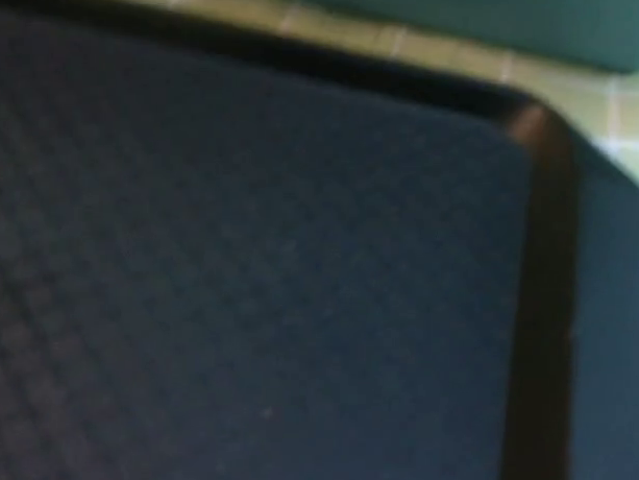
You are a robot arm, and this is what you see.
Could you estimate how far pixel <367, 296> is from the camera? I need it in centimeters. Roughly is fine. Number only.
30

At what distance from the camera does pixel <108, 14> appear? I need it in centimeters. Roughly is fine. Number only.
38

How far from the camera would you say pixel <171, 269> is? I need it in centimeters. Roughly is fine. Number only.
31

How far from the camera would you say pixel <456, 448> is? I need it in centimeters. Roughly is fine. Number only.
26

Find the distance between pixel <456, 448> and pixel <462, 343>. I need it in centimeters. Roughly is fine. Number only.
4

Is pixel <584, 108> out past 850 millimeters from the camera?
No.

